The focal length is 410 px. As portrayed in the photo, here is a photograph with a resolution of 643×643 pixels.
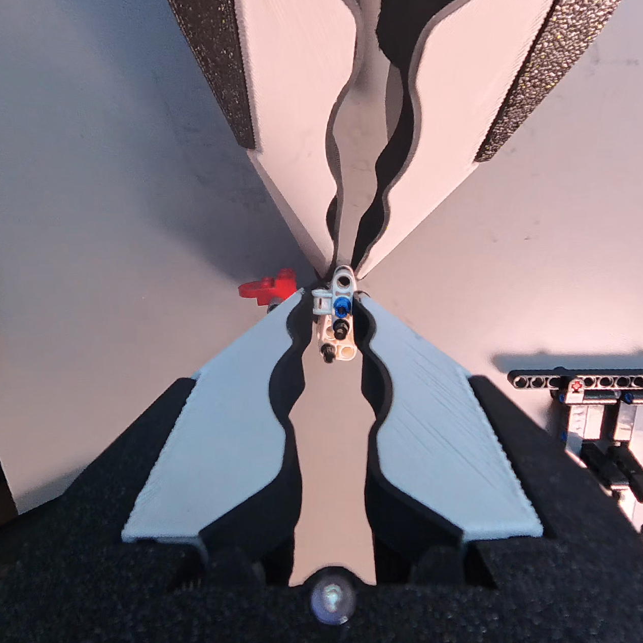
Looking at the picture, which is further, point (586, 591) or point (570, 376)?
point (570, 376)

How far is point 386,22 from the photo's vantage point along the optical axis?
0.360 ft

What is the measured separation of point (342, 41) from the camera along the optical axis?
8.9 cm

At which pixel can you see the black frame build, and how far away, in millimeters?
[614, 398], 187 millimeters

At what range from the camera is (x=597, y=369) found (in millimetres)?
194

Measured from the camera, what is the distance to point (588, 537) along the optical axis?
0.197 feet

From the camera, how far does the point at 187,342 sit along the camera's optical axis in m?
0.20

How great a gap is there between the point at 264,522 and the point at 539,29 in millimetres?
114

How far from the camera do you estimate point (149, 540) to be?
62 mm

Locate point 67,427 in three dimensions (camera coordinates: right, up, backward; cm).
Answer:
(-13.6, -5.8, -22.3)

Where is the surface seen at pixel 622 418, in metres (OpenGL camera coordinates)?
(0.151, -0.049, -0.196)

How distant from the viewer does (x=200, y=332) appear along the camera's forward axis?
7.96 inches

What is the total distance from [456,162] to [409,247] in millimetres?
72

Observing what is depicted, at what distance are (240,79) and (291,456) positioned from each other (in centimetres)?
8.3

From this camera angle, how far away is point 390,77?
0.525 feet

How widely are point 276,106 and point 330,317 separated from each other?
0.232 feet

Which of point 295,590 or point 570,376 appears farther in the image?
point 570,376
